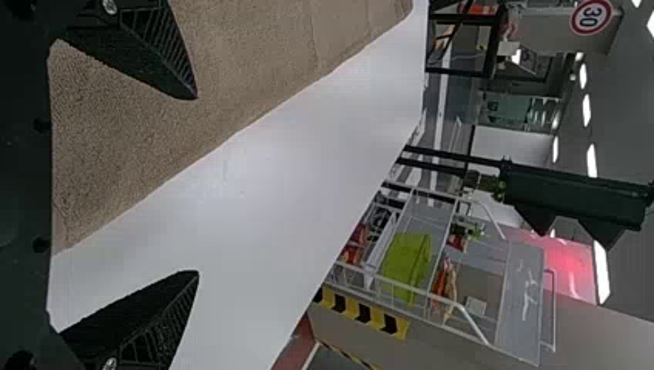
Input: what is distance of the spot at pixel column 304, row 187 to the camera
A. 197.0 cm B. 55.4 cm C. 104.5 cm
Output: B. 55.4 cm
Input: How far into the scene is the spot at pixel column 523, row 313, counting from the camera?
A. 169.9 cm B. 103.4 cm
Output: A. 169.9 cm
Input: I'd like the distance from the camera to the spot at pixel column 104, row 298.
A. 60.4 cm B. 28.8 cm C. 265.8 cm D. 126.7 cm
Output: B. 28.8 cm
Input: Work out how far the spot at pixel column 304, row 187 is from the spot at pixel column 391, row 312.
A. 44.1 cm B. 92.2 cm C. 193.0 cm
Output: C. 193.0 cm
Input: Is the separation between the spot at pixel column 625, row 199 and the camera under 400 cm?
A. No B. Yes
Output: B. Yes
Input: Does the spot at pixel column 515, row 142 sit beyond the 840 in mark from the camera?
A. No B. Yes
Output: A. No
